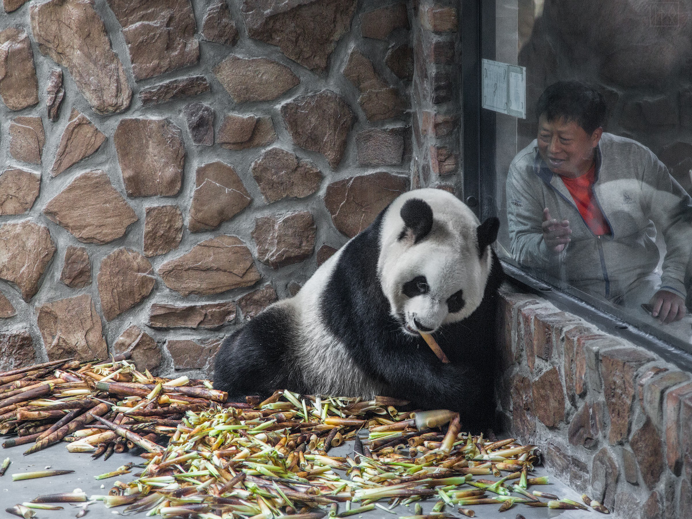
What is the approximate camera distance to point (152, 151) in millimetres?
6437

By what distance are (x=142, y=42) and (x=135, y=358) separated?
67.2 inches

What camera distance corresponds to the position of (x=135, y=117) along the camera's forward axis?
6.36 m

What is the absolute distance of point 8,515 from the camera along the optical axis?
13.5 feet

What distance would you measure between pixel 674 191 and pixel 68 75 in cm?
355

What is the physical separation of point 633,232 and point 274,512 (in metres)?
1.48

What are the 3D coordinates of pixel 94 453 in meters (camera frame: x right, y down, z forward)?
(-1.01, 0.78, 5.06)

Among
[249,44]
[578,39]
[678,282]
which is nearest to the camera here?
[678,282]

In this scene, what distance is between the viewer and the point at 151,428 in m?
5.40

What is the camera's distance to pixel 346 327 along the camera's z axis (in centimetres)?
561

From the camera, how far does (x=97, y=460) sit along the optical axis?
498 centimetres

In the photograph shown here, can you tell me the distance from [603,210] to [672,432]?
1.29 metres

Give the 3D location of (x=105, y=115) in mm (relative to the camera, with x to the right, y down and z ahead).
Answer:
(-1204, -722, 6340)

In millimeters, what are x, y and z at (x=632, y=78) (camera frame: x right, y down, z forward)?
(857, -541, 3785)

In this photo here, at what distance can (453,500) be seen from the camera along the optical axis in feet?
13.6

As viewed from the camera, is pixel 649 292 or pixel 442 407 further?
pixel 442 407

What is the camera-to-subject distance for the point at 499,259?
19.6ft

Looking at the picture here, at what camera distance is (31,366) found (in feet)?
21.6

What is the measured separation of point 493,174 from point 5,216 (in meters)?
2.48

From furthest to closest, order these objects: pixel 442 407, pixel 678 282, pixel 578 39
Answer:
1. pixel 442 407
2. pixel 578 39
3. pixel 678 282

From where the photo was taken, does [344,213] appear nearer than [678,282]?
No

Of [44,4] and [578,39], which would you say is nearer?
[578,39]

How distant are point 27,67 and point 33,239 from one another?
890 mm
